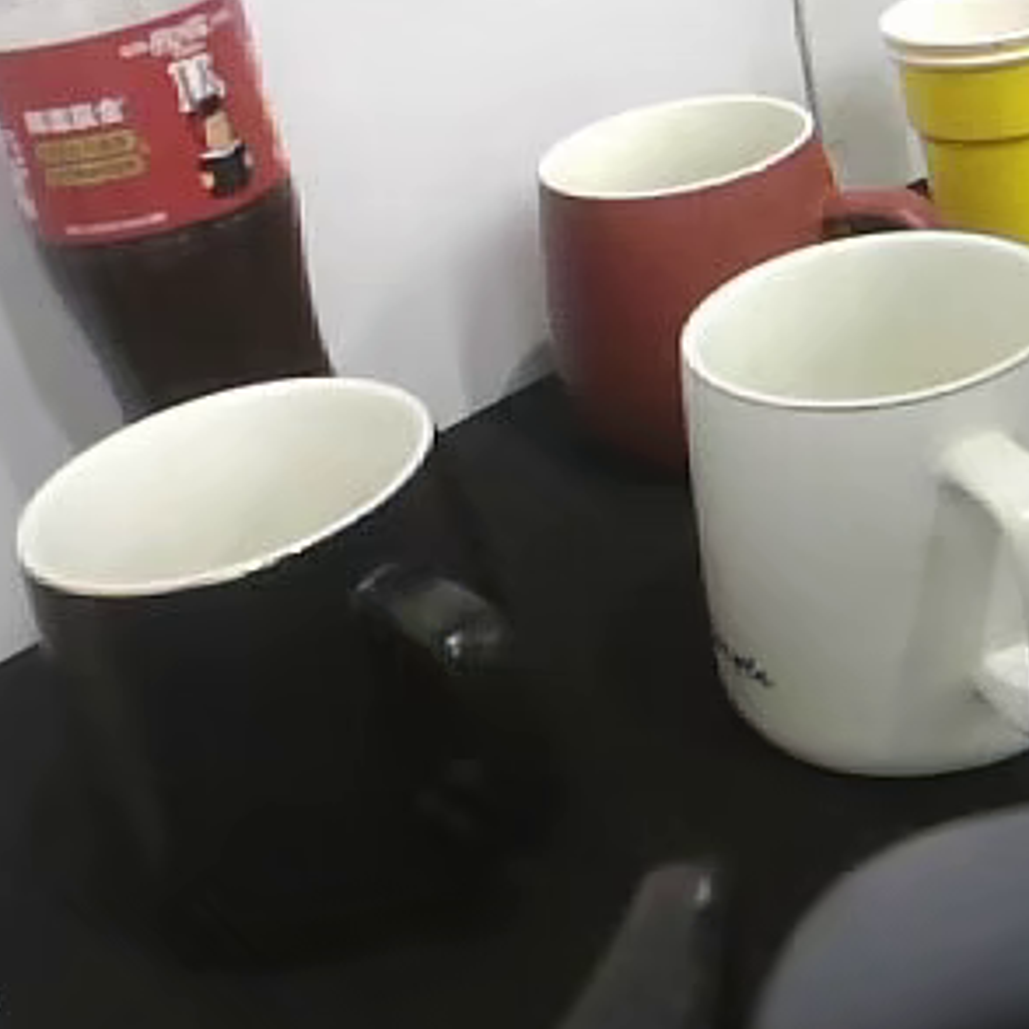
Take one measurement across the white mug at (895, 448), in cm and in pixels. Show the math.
Real span: about 12.1 cm
Edges: (865, 236), (941, 773)
Apparent span = sqrt((941 - 865)^2 + (773 - 236)^2) = 542 px
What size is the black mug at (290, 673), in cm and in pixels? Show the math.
Real span: about 11.7 cm
Edges: (189, 402), (381, 917)
Apparent span = sqrt((381 - 189)^2 + (917 - 402)^2) = 550 px
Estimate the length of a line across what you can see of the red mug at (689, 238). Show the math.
Real span: about 9.9 cm
Edges: (556, 365), (813, 122)
Apparent span = sqrt((813 - 556)^2 + (365 - 122)^2) = 354 px
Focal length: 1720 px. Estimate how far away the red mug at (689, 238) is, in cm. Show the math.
Distance = focal length * real span / apparent span = 1720 * 9.9 / 354 = 48.1 cm
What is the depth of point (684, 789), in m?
0.359
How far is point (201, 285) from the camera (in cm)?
40.4
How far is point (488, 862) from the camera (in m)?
0.341
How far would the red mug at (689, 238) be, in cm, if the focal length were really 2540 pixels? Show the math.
Distance = focal length * real span / apparent span = 2540 * 9.9 / 354 = 71.0 cm
